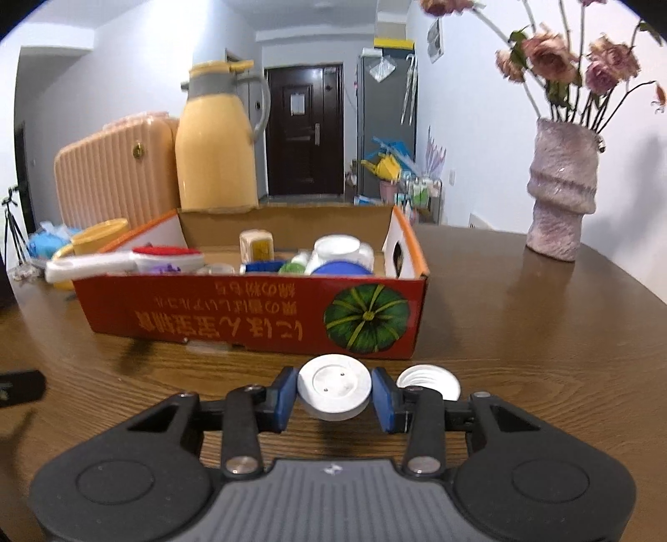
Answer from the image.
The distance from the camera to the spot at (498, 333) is 10.4 inches.
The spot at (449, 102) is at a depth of 61.9 inches.
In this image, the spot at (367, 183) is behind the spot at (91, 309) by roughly 104.4 inches.
